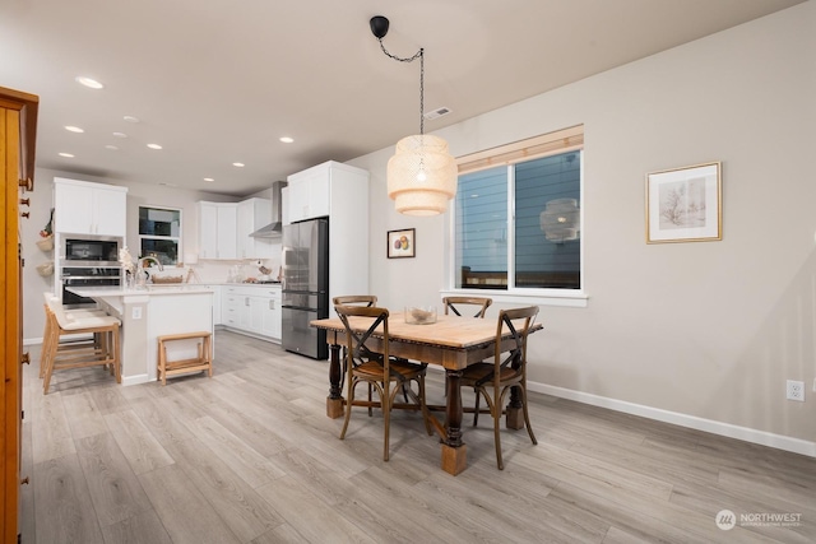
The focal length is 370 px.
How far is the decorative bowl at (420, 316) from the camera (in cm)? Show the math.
Opposite edges: (404, 315), (436, 317)
Physical size ≈ 23.0 cm
Size in the image = √((436 - 404)² + (317 - 315)²) = 32 px
Depth = focal length × physical size / size in the image = 370 × 23.0 / 32 = 265.9 cm
